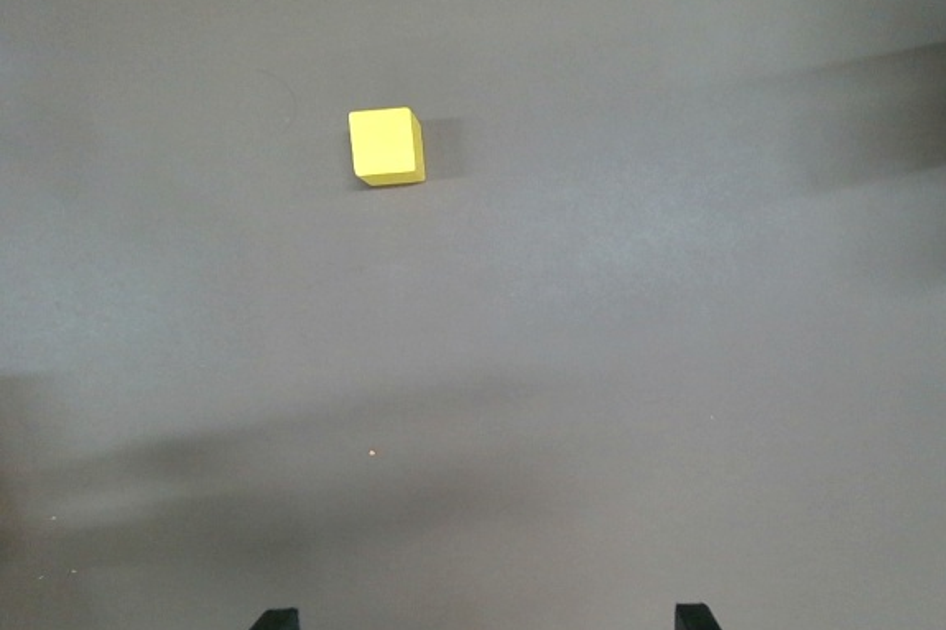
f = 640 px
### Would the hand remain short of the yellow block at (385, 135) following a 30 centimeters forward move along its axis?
Yes

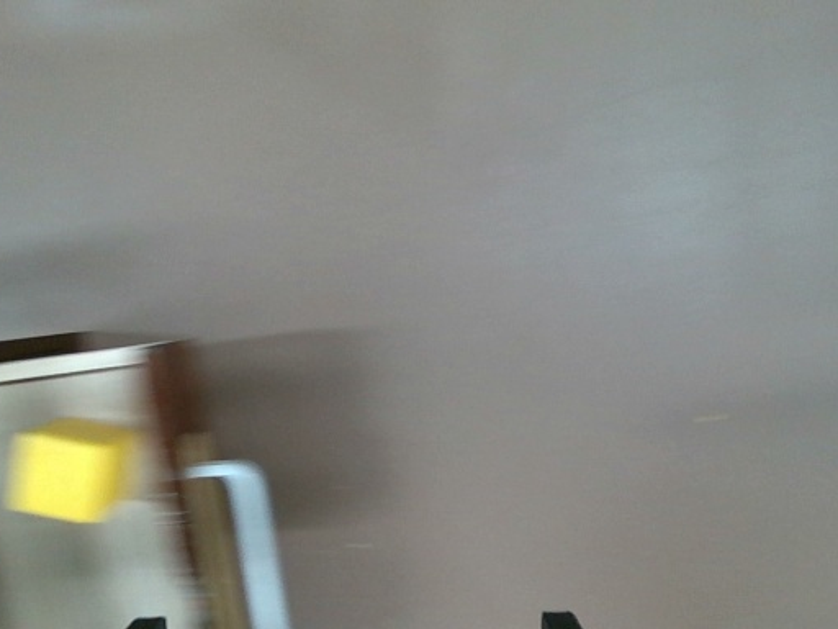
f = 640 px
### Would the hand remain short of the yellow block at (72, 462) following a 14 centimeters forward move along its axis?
Yes

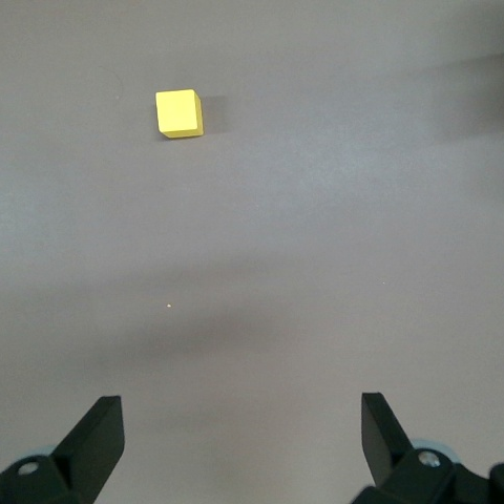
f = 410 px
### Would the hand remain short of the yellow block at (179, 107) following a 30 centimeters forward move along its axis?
Yes

